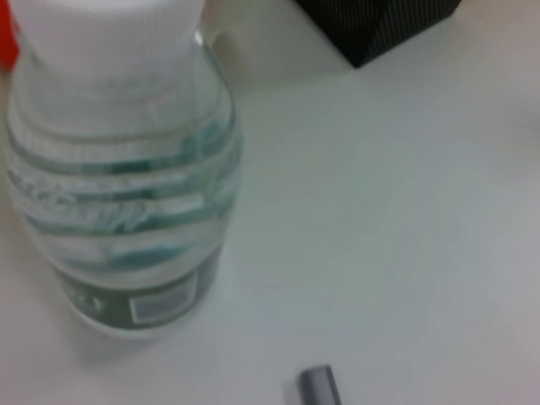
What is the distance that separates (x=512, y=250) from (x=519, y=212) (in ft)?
0.067

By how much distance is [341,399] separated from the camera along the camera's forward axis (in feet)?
0.793

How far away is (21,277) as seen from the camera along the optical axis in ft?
0.797

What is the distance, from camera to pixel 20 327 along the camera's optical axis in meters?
0.235

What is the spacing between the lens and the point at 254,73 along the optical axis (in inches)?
11.79

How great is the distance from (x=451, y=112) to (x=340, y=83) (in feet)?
0.188

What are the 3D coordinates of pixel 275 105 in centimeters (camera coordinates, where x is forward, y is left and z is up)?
(29.4, -0.3, 4.7)

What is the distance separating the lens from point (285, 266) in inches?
10.29

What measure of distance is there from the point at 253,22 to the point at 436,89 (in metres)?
0.099

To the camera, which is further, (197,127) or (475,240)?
(475,240)

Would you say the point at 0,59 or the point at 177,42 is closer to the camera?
the point at 177,42

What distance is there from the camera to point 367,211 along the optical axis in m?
0.278

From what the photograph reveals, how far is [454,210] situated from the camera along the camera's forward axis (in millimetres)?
285

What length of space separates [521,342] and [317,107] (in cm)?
13.8

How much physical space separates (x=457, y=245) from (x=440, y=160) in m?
0.043

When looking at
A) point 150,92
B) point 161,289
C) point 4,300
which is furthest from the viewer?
point 4,300

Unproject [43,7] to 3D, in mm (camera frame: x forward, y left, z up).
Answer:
(100, 37, 32)

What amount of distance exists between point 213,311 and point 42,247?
0.335 feet

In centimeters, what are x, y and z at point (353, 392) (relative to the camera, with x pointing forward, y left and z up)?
(24.5, -3.3, -7.5)

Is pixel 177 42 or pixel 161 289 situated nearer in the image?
pixel 177 42

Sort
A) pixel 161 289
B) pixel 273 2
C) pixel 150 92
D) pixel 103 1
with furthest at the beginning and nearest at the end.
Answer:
1. pixel 273 2
2. pixel 161 289
3. pixel 150 92
4. pixel 103 1

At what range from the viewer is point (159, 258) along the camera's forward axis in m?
0.154

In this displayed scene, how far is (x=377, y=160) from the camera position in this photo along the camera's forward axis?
0.951 ft
